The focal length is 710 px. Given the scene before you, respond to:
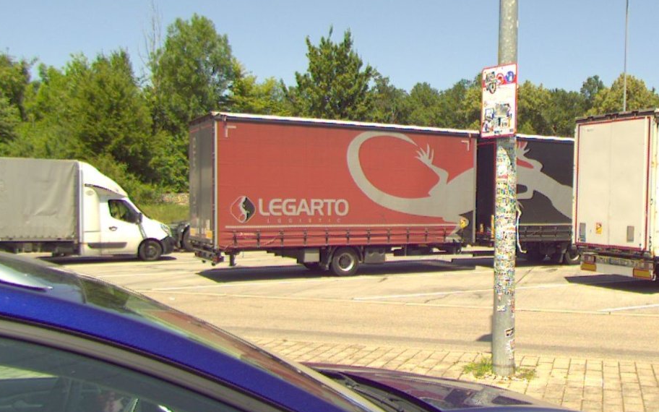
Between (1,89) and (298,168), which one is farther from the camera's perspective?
(1,89)

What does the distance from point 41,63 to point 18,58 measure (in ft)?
8.57

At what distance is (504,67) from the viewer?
21.1 feet

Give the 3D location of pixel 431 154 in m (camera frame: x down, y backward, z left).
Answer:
(-1.43, -20.28, -2.95)

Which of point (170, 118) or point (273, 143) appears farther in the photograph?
point (170, 118)

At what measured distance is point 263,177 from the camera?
18.3m

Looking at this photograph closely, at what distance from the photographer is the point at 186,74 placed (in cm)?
4174

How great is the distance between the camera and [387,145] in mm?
19680

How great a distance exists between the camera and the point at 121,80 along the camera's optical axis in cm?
4497

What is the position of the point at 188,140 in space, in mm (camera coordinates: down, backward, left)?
(-1645, -19532, 3668)

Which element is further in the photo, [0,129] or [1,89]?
[1,89]

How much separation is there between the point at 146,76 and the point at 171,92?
31.2 ft

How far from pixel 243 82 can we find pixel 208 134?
26538mm

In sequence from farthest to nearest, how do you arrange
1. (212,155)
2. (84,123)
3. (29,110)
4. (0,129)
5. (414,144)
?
1. (29,110)
2. (0,129)
3. (84,123)
4. (414,144)
5. (212,155)

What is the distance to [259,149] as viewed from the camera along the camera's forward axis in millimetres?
18173

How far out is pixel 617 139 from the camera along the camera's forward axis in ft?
52.2

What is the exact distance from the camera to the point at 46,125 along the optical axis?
41161 millimetres

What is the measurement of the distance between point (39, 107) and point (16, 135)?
677 centimetres

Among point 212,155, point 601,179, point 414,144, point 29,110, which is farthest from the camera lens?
point 29,110

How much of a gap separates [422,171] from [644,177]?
6.59 meters

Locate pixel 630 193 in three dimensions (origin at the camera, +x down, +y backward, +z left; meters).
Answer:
(-0.28, -15.54, -6.85)

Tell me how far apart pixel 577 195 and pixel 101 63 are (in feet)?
98.2

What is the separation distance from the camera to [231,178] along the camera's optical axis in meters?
17.9
